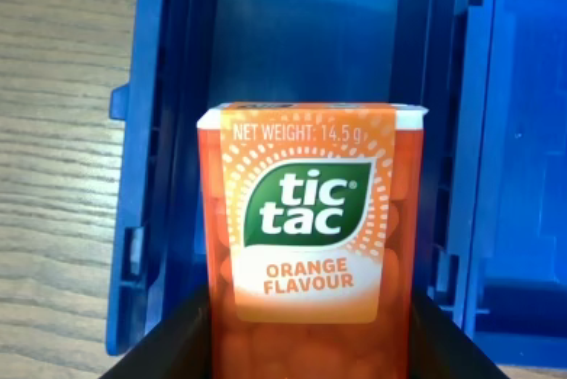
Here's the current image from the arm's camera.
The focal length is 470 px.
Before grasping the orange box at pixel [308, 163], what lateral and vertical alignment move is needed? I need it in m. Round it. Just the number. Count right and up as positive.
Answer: [+0.00, +0.04]
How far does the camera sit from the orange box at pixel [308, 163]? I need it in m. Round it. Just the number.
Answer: 0.08
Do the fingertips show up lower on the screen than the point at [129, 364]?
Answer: no
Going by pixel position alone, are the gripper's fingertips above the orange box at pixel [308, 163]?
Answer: no
